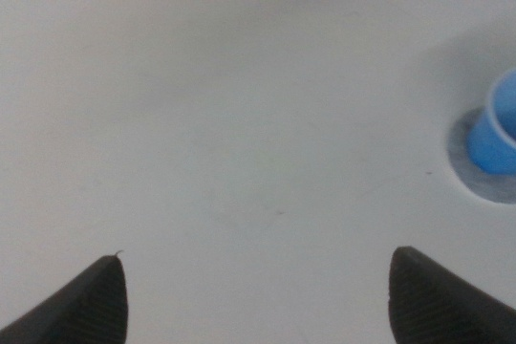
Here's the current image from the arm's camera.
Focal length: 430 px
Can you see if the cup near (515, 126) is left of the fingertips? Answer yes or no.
No.
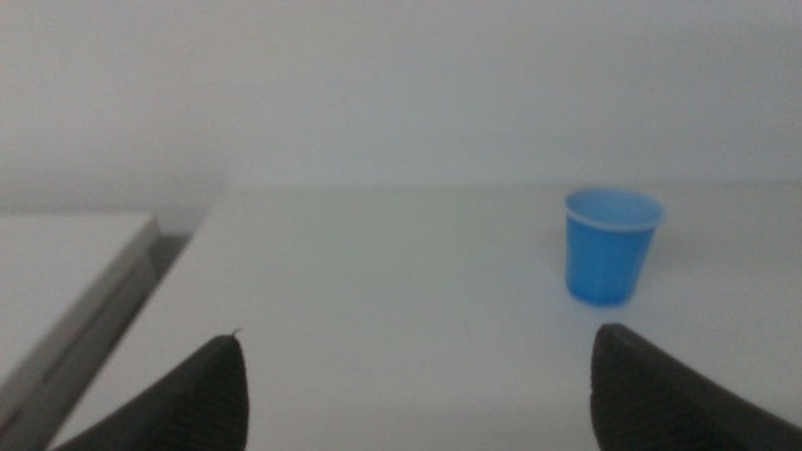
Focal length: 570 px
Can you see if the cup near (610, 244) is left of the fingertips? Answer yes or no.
No.
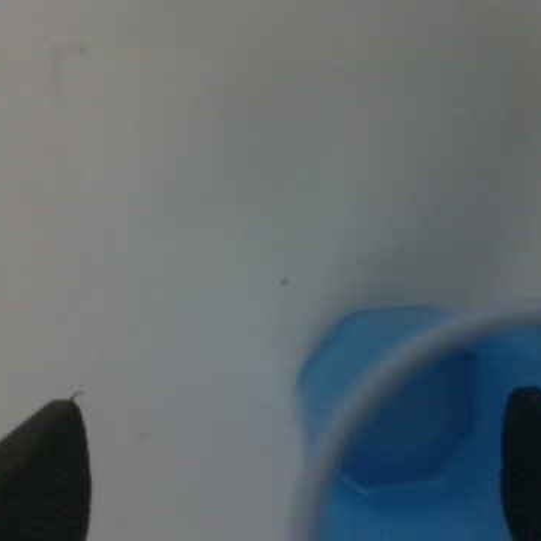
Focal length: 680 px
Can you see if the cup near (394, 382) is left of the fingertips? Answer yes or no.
No.
